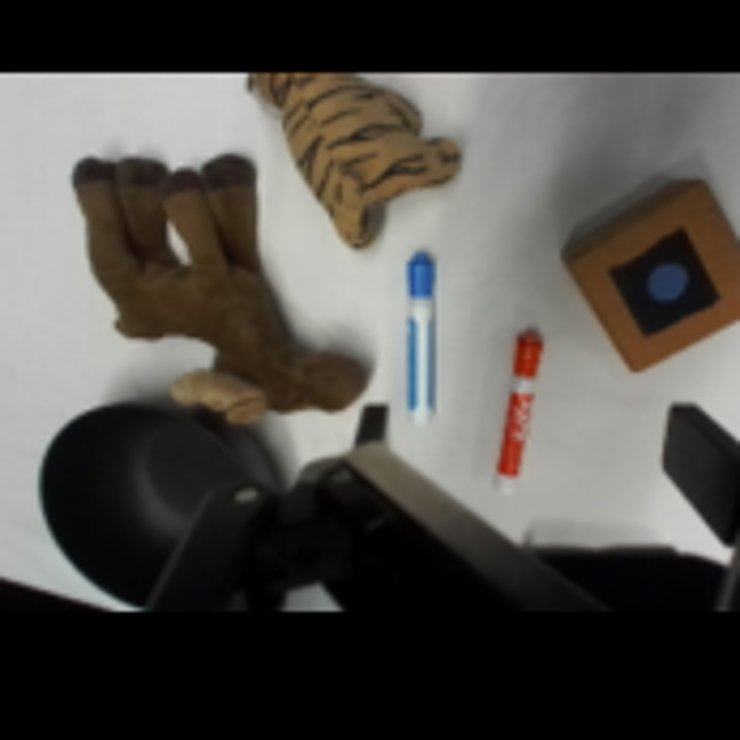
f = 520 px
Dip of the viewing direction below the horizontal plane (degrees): 67 degrees
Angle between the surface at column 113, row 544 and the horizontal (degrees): 61 degrees
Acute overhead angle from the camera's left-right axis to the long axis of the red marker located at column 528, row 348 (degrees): 85 degrees
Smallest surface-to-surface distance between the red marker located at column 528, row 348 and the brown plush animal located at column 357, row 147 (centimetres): 11.4cm
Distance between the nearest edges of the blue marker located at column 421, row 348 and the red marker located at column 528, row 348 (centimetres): 5.1cm
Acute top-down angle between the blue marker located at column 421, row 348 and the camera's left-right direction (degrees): 88 degrees
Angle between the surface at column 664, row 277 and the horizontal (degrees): 1 degree
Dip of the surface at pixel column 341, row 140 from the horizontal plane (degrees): 27 degrees
